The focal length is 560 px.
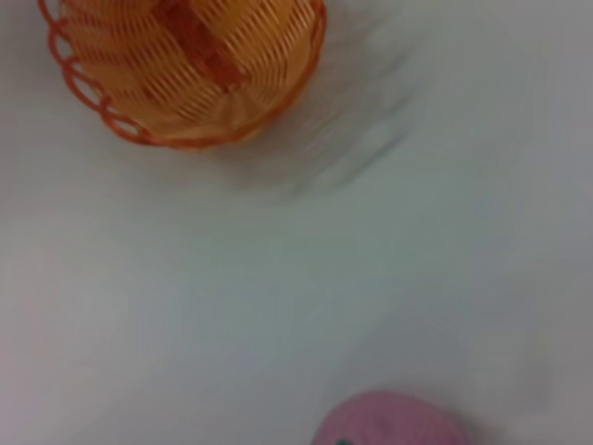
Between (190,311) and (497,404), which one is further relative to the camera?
(190,311)

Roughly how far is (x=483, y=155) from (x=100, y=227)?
0.190 metres

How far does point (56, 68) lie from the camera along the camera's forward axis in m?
0.330

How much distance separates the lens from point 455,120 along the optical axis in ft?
0.868

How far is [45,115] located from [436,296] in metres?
0.236

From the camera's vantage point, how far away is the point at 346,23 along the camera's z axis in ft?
0.974

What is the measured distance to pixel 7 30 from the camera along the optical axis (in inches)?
13.80

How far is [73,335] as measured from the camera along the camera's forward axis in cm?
26.9

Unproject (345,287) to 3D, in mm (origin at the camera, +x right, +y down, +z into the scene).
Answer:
(19, 28, 249)

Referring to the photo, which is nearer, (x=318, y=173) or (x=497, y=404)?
(x=497, y=404)

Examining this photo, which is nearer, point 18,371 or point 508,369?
point 508,369

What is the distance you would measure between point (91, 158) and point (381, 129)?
155mm

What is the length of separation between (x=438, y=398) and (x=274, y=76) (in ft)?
0.549

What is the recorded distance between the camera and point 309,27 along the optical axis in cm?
28.2

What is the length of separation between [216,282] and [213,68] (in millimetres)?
113

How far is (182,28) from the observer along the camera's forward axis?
306 mm

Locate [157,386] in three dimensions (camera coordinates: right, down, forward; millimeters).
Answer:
(-64, 72, 252)

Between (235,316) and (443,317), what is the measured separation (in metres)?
0.091

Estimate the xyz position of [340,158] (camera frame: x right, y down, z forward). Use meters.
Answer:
(0.018, -0.031, 0.271)

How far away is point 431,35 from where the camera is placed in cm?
28.3

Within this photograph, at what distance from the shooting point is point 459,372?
22.6cm
